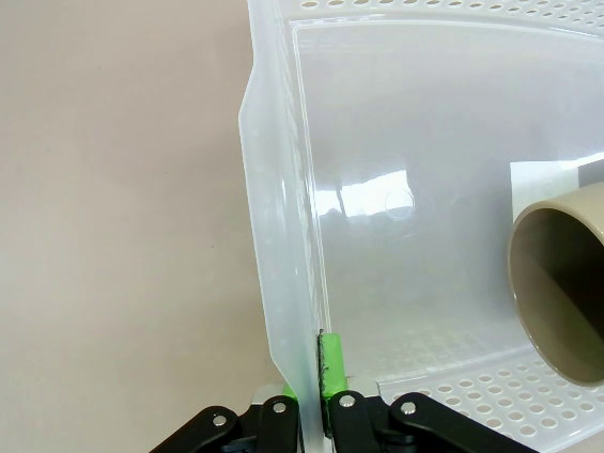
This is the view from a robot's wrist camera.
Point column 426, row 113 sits 19 centimeters from the camera.
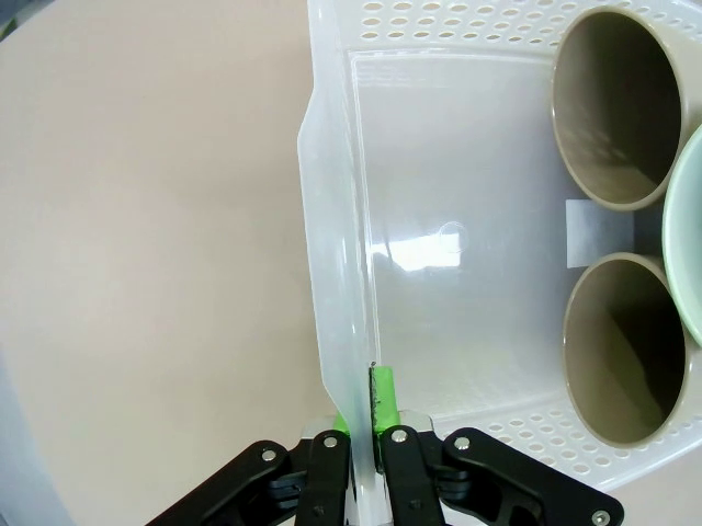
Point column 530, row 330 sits 21 centimeters from the camera.
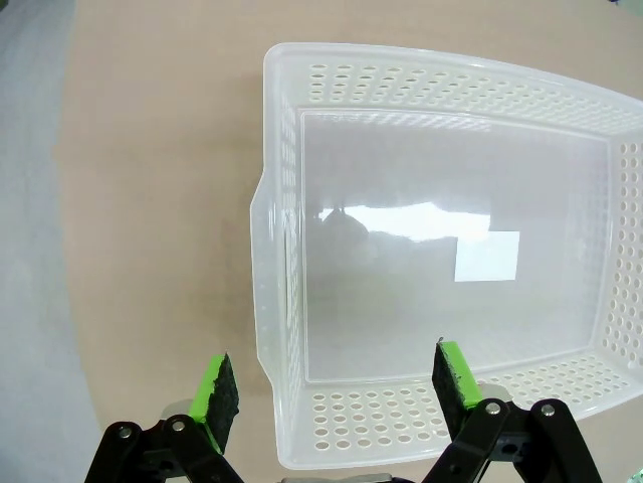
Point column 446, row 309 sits 24 centimeters from the camera.
